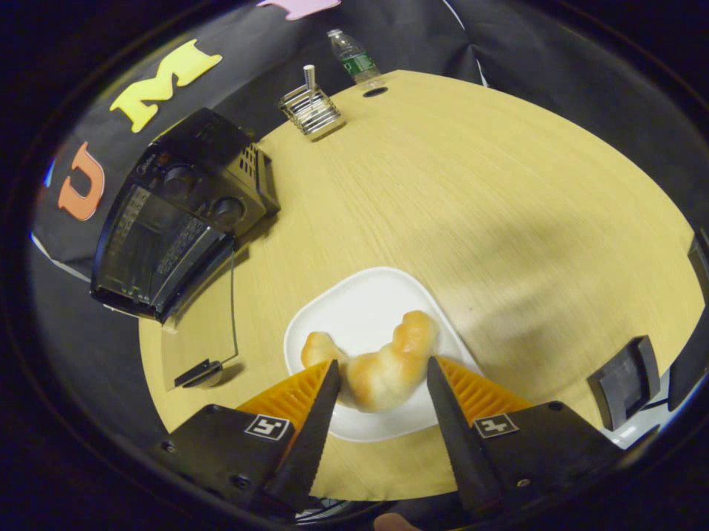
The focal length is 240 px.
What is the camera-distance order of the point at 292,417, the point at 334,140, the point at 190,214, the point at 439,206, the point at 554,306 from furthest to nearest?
1. the point at 334,140
2. the point at 190,214
3. the point at 439,206
4. the point at 554,306
5. the point at 292,417

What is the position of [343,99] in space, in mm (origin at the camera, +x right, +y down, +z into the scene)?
(-37, -408, 388)

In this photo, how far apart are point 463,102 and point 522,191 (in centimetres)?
20.5

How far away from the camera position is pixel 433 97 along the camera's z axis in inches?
10.20

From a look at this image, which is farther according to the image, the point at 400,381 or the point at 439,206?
the point at 439,206

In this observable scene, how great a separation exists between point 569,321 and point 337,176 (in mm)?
278

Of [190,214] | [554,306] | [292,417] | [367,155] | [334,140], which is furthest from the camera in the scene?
[334,140]

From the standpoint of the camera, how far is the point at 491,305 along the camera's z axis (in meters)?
0.14

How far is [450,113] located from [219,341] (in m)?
0.45

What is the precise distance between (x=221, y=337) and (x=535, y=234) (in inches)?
14.00

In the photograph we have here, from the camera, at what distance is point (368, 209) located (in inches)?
8.56

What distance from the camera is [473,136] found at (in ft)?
0.65

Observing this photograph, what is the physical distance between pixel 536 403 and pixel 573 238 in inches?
5.42

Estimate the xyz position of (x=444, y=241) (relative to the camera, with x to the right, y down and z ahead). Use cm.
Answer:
(6.8, -2.1, 17.0)

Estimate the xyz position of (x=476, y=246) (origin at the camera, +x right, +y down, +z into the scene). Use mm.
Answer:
(89, -16, 156)

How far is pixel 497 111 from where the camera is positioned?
19.5 cm

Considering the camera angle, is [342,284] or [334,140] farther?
[334,140]

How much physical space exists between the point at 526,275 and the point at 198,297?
427 mm

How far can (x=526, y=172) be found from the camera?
6.07 inches

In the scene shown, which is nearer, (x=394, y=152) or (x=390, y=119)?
(x=394, y=152)

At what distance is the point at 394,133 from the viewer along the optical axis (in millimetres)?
253

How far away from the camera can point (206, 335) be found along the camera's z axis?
278mm

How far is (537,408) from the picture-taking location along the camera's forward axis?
5.5cm
